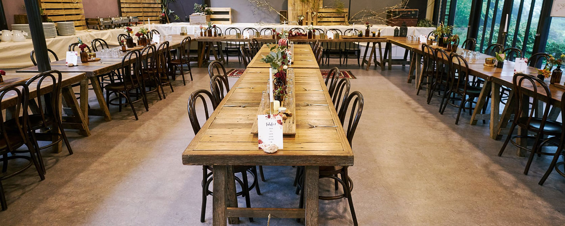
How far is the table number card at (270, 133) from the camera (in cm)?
163.5
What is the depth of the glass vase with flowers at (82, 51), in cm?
394.1
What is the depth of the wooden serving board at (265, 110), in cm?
201.0
